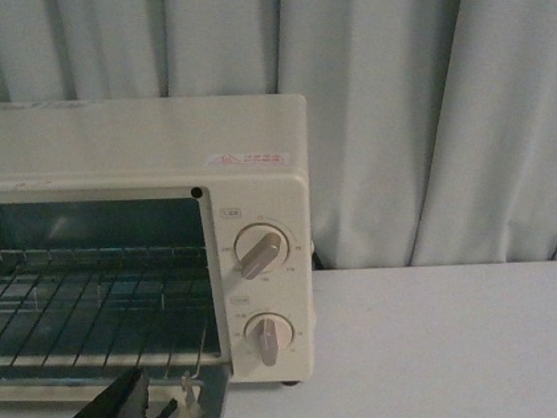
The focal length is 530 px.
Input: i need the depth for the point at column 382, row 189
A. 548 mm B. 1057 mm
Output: A
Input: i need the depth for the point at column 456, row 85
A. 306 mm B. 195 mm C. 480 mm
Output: C
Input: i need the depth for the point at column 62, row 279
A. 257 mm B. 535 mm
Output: B
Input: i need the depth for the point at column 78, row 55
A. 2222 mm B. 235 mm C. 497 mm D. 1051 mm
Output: C
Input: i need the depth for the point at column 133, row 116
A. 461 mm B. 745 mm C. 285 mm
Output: A
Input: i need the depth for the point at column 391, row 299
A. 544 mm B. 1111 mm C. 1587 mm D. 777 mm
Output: A
